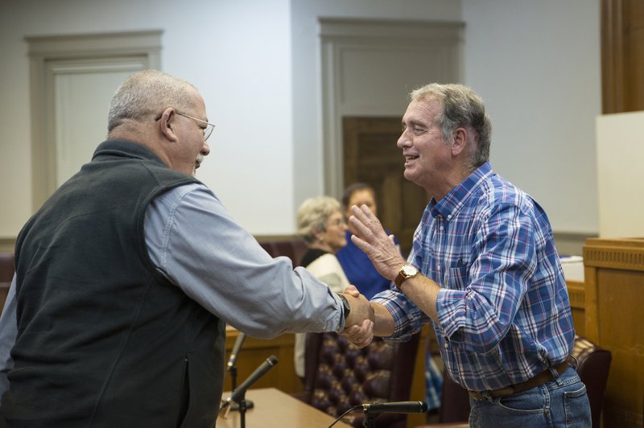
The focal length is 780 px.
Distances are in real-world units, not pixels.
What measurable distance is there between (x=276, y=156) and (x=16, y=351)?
569cm

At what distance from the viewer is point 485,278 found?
1786mm

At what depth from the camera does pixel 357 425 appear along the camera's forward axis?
3129mm

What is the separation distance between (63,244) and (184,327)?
0.31 metres

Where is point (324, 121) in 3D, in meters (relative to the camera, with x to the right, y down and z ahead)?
(0.02, -0.87, 7.34)

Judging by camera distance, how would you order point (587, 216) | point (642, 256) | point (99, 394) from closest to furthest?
1. point (99, 394)
2. point (642, 256)
3. point (587, 216)

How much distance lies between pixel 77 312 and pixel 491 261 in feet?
3.02

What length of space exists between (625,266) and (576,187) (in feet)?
12.6

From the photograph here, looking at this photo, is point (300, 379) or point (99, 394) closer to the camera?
point (99, 394)

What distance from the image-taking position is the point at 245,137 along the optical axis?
23.9 ft

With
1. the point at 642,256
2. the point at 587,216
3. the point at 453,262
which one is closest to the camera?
the point at 453,262

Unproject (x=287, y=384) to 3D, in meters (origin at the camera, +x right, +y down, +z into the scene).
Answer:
(-0.19, 0.94, 4.30)

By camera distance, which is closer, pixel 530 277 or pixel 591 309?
pixel 530 277

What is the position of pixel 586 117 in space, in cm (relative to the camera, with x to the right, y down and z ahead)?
(212, -77, 625)

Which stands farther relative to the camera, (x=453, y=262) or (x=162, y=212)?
(x=453, y=262)

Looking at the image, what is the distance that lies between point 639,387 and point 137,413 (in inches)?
71.8

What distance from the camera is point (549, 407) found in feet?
6.31

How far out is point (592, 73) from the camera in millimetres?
6180

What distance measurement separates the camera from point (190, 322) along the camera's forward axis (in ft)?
5.57

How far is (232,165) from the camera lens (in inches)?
286

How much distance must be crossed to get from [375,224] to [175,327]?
627mm

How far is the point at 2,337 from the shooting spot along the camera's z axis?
189 cm

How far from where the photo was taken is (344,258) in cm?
471
